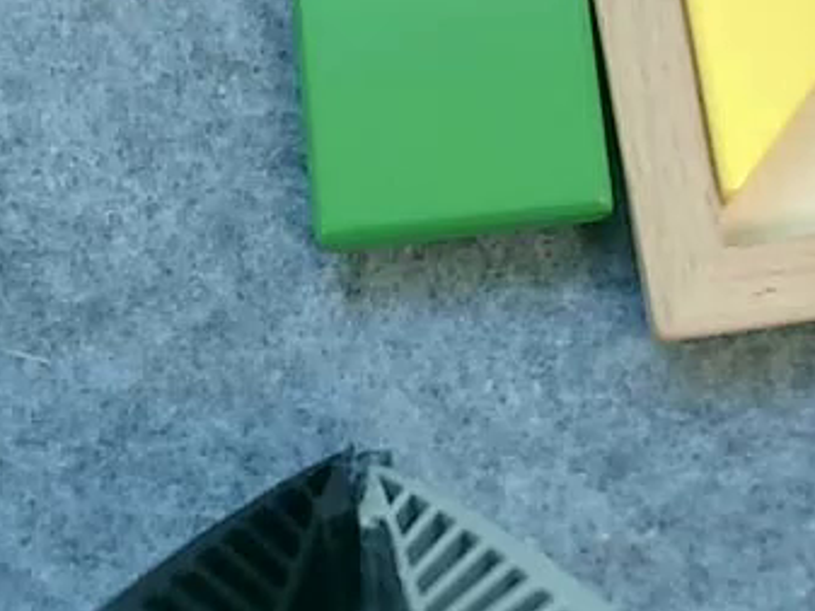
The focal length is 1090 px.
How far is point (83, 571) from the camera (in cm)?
13.4
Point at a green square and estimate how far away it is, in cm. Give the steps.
Position in the image: (453, 88)
Endpoints: (300, 105), (595, 69)
Apparent span = sqrt((595 - 300)^2 + (105 - 69)^2) = 297 px
Actual span ≈ 3.4 cm
Distance = focal length * actual span / apparent span = 1090 * 3.4 / 297 = 12.5 cm
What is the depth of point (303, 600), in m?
0.108
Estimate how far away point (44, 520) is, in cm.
13.5
